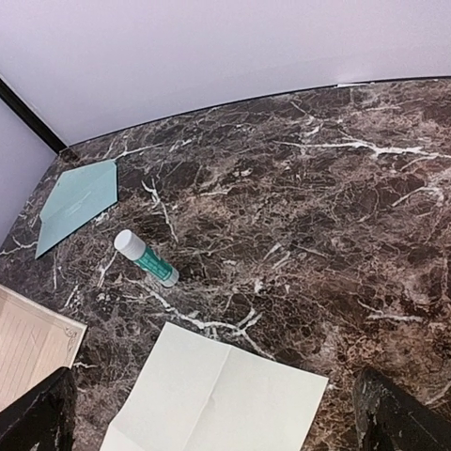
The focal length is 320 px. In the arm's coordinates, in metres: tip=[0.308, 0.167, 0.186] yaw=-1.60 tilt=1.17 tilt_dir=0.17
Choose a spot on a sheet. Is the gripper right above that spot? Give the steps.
Sheet: at (10, 342)
Where the gripper would land: (313, 417)
Error right in the picture ≈ -0.407 m
Error up in the picture ≈ 0.096 m
Picture right, in the arm's axes = (cos(yaw), sin(yaw)) = (cos(-1.60), sin(-1.60)) = (-0.029, -1.000)
Picture up, in the arm's axes = (-sin(yaw), cos(yaw)) = (1.000, -0.029)
Move = error right × picture right + error up × picture up = -0.407 × (-0.029, -1.000) + 0.096 × (1.000, -0.029) = (0.108, 0.404) m
Goal = tip + move = (0.308, 0.167) + (0.108, 0.404) = (0.416, 0.571) m
Distance to move = √(0.108² + 0.404²) = 0.418 m
Lined up (within 0.02 m)? 0.418 ≥ 0.02, so no
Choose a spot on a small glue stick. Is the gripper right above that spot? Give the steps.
Small glue stick: at (130, 244)
Where the gripper would land: (313, 417)
Error right in the picture ≈ -0.138 m
Error up in the picture ≈ 0.162 m
Picture right, in the arm's axes = (cos(yaw), sin(yaw)) = (cos(-1.60), sin(-1.60)) = (-0.029, -1.000)
Picture up, in the arm's axes = (-sin(yaw), cos(yaw)) = (1.000, -0.029)
Move = error right × picture right + error up × picture up = -0.138 × (-0.029, -1.000) + 0.162 × (1.000, -0.029) = (0.166, 0.133) m
Goal = tip + move = (0.308, 0.167) + (0.166, 0.133) = (0.474, 0.300) m
Distance to move = √(0.166² + 0.133²) = 0.213 m
Lined up (within 0.02 m)? 0.213 ≥ 0.02, so no
